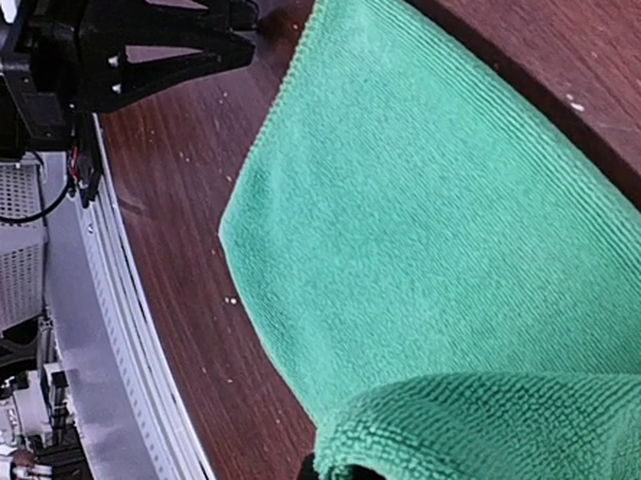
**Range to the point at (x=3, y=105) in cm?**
Approximately 40.7 centimeters

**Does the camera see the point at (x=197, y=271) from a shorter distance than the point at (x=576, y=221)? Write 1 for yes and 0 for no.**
0

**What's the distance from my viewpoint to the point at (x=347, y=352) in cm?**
Approximately 18.5 centimeters

